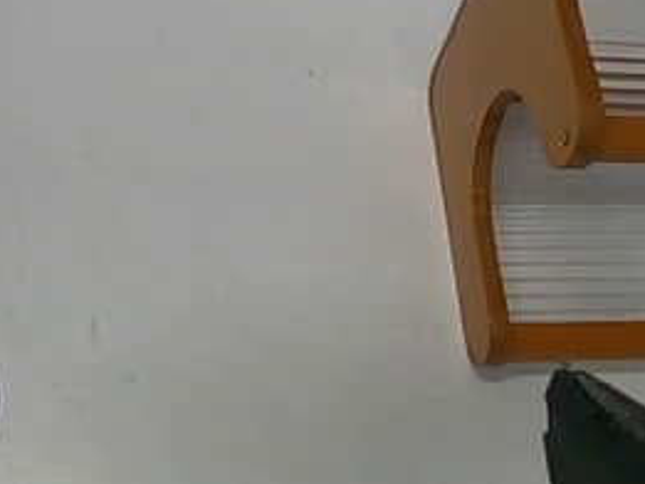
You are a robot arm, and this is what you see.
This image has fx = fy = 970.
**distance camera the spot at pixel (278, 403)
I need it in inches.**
The depth is 19.5 in.

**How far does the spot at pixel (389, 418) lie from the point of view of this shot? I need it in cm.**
50.3 cm or so.

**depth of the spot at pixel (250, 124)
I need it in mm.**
571 mm or so.

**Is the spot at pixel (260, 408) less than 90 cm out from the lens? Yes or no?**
Yes.

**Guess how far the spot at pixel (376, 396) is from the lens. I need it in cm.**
Around 50.7 cm.

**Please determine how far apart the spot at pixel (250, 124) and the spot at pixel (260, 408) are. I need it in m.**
Straight line: 0.173 m.

